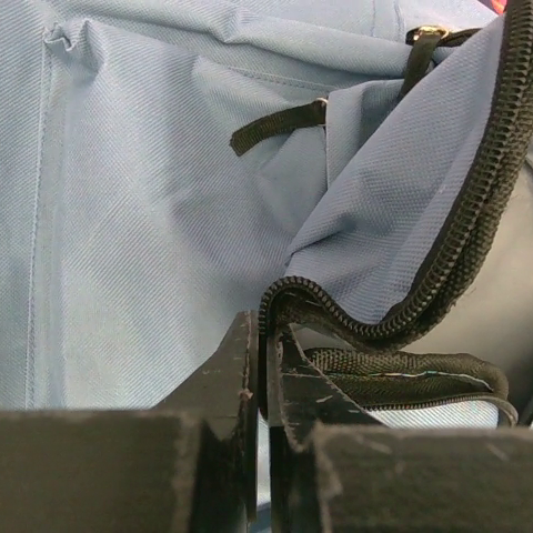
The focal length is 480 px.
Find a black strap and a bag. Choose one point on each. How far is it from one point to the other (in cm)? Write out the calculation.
Black strap: pixel (298, 117), depth ≈ 23.5 cm
Bag: pixel (62, 228), depth ≈ 21.2 cm
Difference across the image ≈ 12.0 cm
Depth difference = 23.5 - 21.2 = 2.3 cm
Distance = sqrt(difference across the image^2 + depth difference^2) = sqrt(12.0^2 + 2.3^2) = 12.2 cm
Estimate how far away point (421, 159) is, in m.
0.14
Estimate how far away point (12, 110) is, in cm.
19.7
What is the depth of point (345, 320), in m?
0.13
